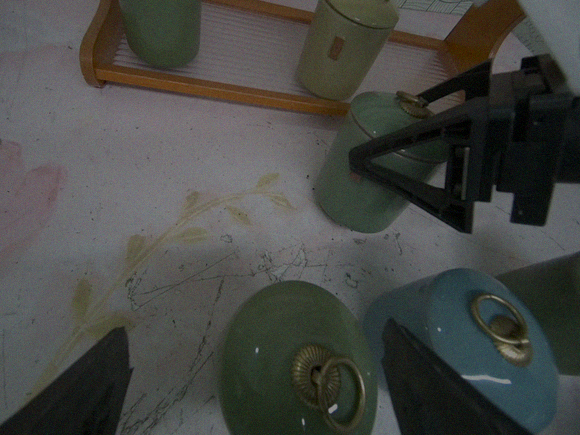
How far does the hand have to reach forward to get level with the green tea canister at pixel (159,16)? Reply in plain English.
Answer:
Roughly 8.2 inches.
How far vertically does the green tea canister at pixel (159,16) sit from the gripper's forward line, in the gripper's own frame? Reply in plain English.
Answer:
A correction of 4.4 inches up.
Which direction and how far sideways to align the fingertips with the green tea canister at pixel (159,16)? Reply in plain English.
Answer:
Maybe 3.4 inches to the left.
